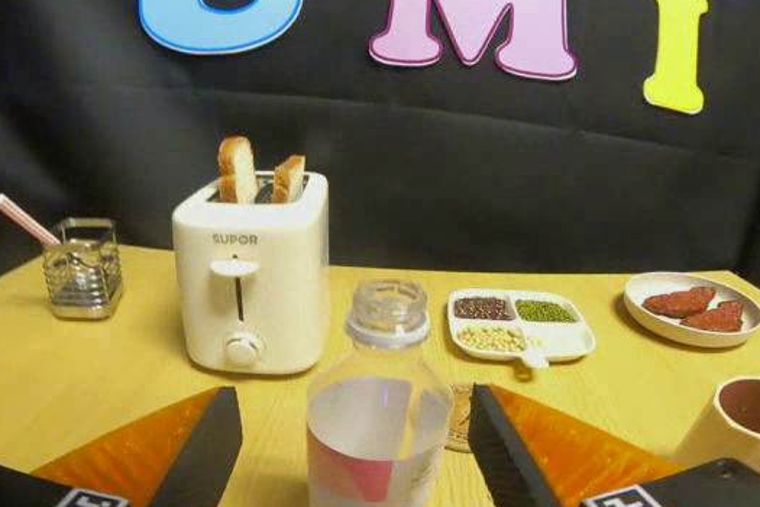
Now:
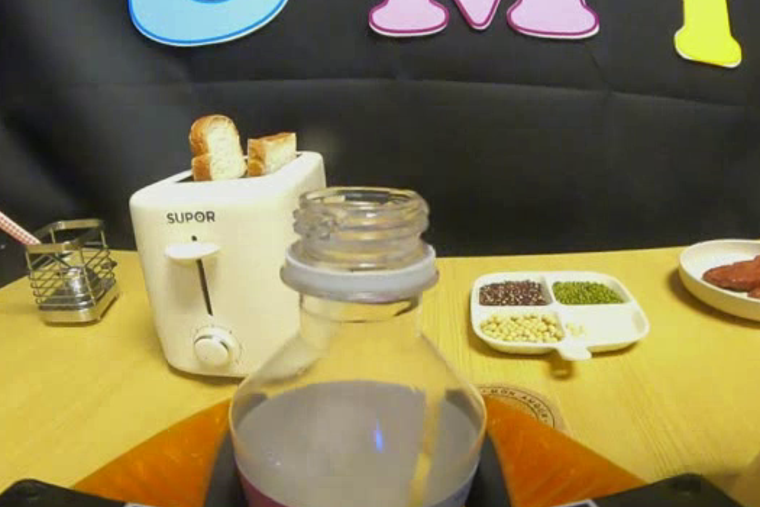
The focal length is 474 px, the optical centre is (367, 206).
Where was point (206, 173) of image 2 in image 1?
[231, 192]
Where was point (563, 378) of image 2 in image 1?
[525, 381]
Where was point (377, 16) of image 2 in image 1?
[376, 44]
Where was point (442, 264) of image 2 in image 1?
[422, 279]
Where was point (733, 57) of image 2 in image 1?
[695, 104]
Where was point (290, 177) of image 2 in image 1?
[309, 206]
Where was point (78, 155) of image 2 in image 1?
[77, 150]
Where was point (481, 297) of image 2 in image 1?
[456, 310]
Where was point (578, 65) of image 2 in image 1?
[553, 104]
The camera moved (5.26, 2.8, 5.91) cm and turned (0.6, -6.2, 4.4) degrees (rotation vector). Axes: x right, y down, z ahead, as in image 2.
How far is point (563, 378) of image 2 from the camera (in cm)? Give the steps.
Same point in image 1: (525, 381)
Lens distortion: too large to triangulate
Depth ≈ 29.9 cm
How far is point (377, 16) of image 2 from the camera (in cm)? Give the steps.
Same point in image 1: (376, 44)
Lens distortion: too large to triangulate
Depth ≈ 60.5 cm
